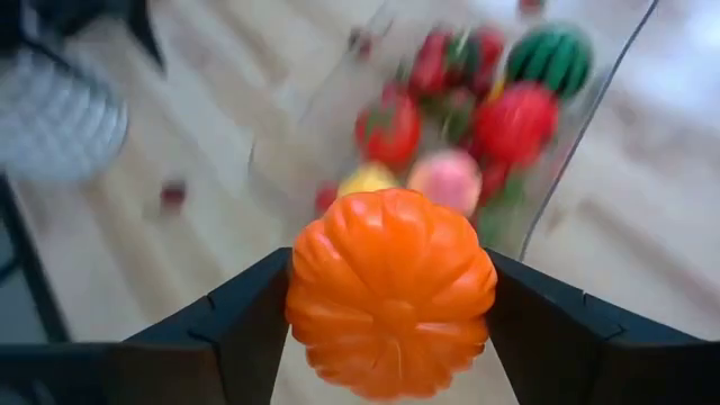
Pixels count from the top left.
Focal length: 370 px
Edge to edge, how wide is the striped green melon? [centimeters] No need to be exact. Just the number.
6
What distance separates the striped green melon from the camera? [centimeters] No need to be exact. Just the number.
27
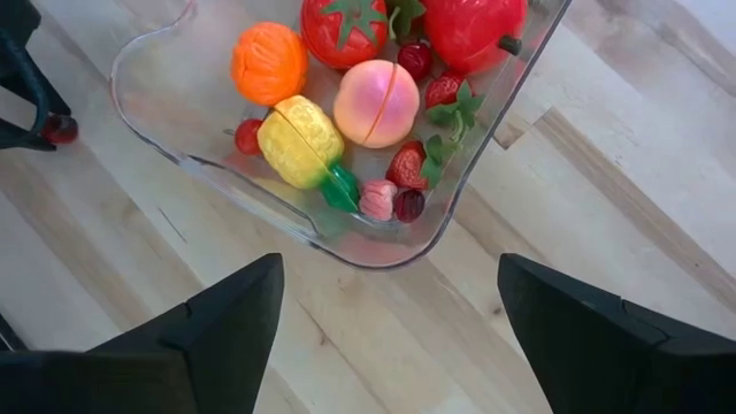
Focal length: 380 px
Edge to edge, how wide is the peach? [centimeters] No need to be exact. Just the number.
5
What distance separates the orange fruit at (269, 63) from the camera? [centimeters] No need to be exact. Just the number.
22
